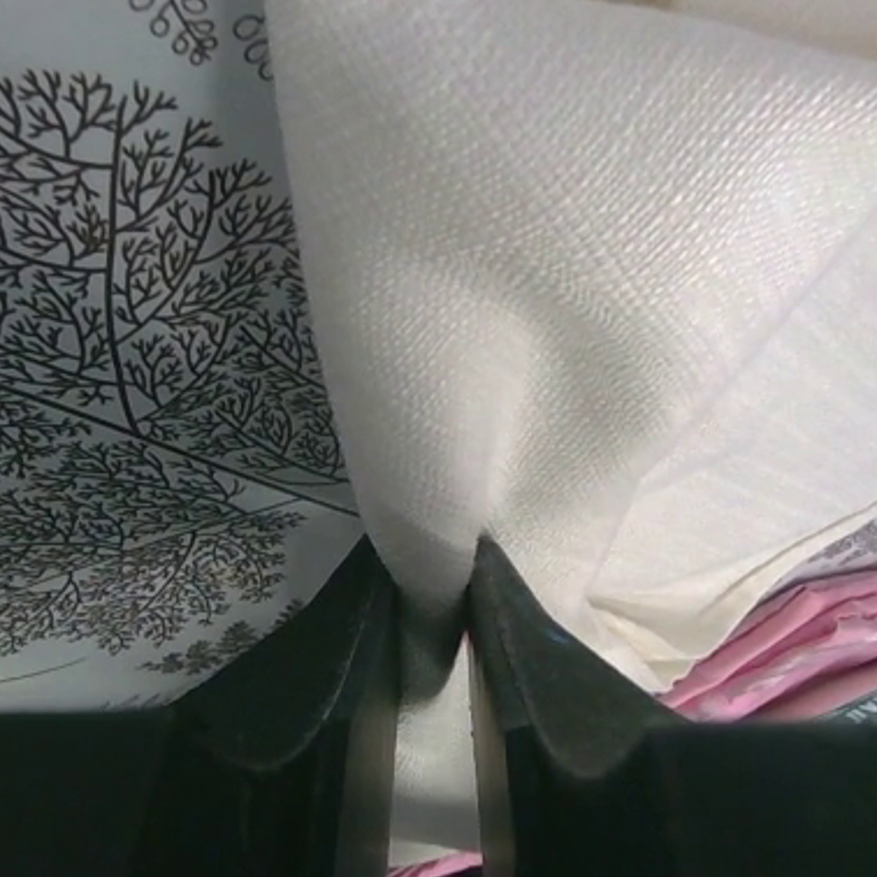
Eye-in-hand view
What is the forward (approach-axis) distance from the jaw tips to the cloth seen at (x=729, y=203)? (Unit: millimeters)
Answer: approximately 8mm
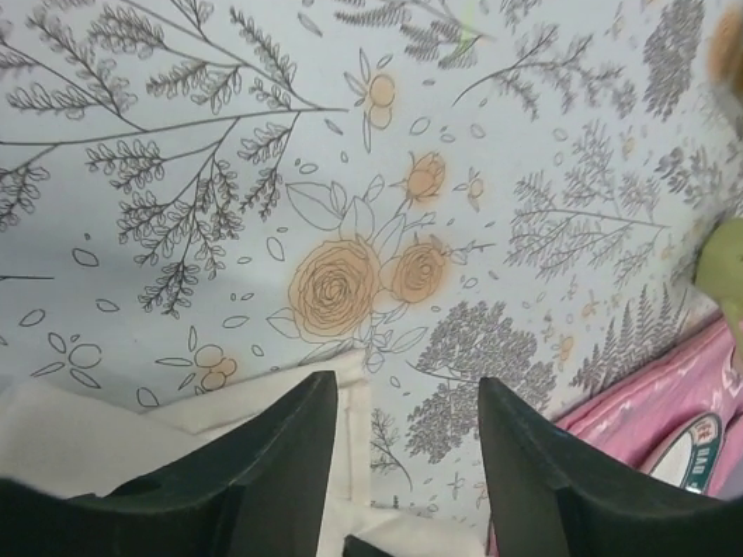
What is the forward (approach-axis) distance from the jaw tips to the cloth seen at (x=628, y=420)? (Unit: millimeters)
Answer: approximately 119mm
